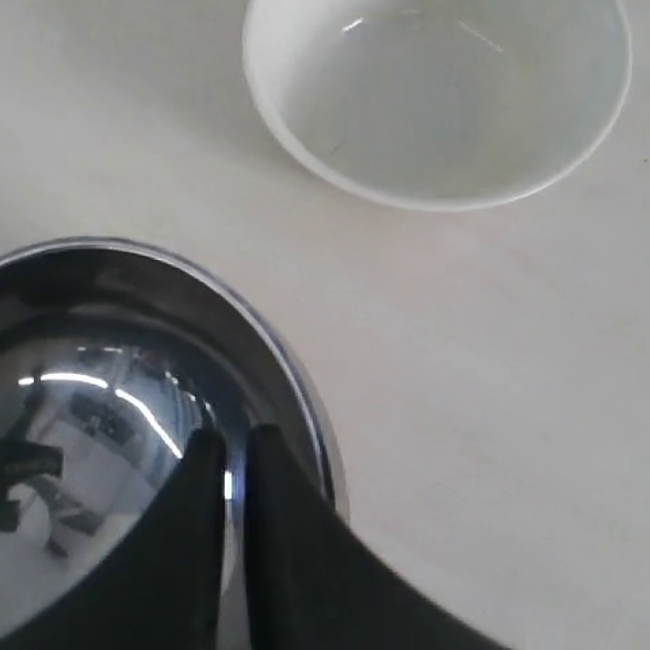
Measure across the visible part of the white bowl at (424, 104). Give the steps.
Real span ≈ 11.5 cm
Edge pixels: (257, 105), (620, 105)
Apparent span = 620 − 257 = 363 px
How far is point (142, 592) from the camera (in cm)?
6.9
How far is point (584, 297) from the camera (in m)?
0.25
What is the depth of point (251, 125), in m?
0.28
